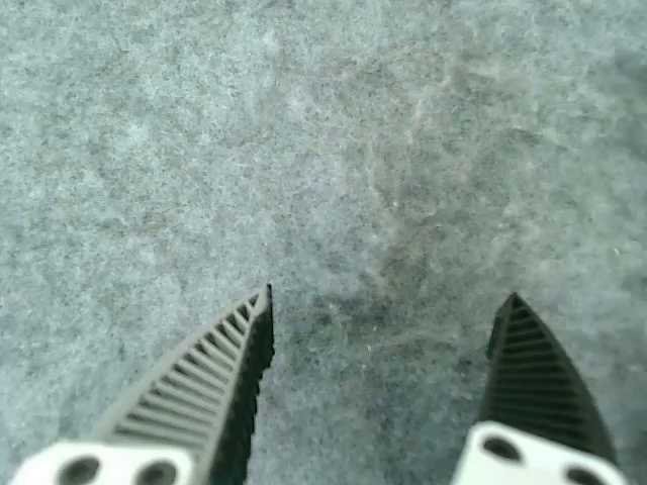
Input: How far into the scene is the surface at 472,170, counting from the camera?
Output: 15.9 cm
Input: Next, the distance between the surface at 449,215 and the surface at 456,320.
Output: 3.6 cm
Input: Is the camera more than 9.4 cm away from the surface at 243,136? Return a boolean.
Output: true
Input: How far does the surface at 456,320 lie from the point of view of this shot?
Output: 15.0 cm
Input: Quick check: how far is the surface at 243,136 from the surface at 626,383?
Output: 15.0 cm
